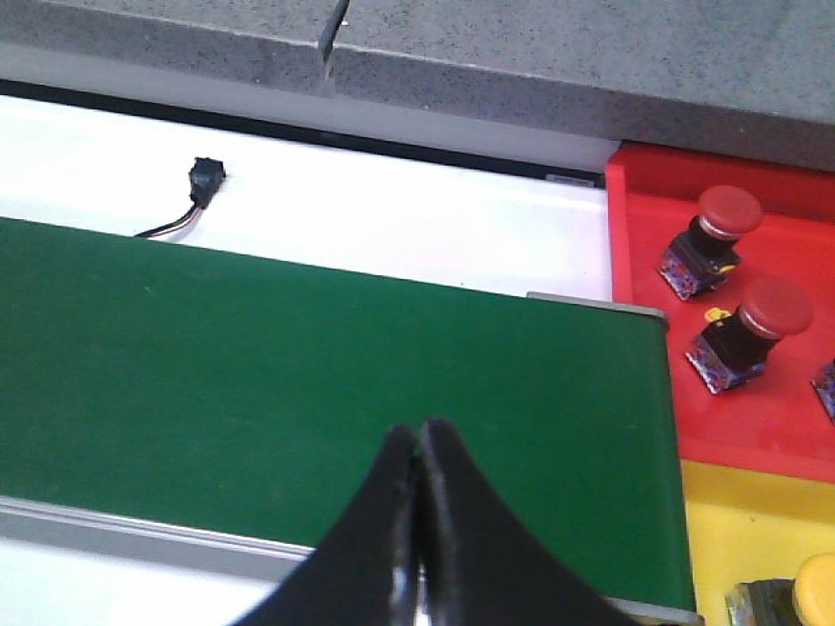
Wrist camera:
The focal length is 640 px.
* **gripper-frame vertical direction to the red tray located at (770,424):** Down.
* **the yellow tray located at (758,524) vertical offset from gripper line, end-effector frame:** 17.0 cm down.
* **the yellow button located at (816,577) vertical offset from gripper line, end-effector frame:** 13.0 cm down.
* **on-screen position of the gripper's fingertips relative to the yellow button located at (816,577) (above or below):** Above.
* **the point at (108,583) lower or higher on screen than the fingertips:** Lower.
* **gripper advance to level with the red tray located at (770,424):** 24.3 cm.
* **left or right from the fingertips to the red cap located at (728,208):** Right.
